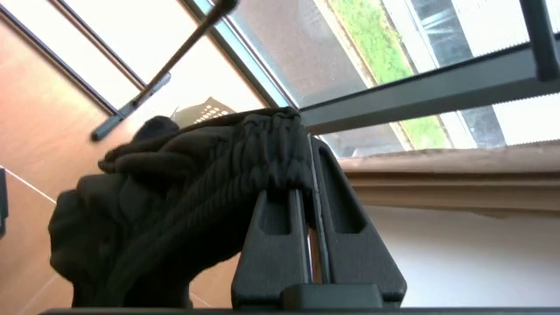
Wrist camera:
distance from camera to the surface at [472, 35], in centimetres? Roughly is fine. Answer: Roughly 91cm.
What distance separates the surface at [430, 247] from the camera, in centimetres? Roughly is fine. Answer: 109cm, roughly.
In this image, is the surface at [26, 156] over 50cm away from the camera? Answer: yes
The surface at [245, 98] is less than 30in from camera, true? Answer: no
